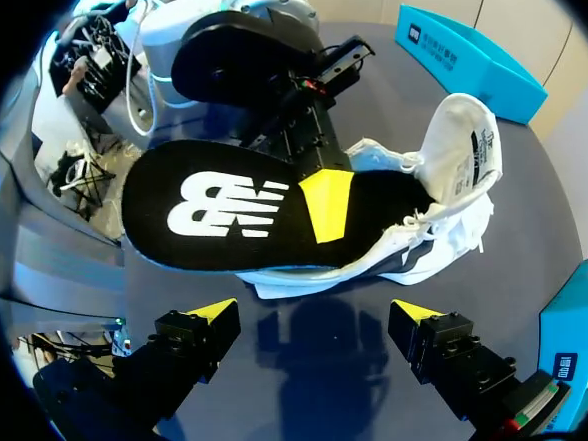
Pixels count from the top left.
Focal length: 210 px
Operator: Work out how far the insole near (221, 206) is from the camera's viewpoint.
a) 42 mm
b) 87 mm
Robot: b)
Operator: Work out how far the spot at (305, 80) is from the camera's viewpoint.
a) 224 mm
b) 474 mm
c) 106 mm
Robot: c)
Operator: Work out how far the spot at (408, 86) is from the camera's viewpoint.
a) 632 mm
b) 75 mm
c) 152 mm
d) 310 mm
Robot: d)
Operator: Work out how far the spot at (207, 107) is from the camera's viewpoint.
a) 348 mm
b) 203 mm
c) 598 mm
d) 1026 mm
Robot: a)
